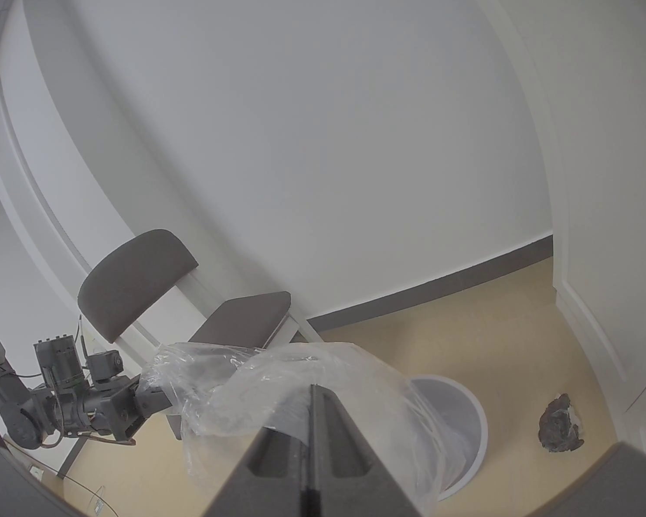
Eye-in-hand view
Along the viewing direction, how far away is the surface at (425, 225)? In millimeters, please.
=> 696
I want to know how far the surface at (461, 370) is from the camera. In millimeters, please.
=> 545
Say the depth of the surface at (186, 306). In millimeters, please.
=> 723
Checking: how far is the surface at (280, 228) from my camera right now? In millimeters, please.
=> 811
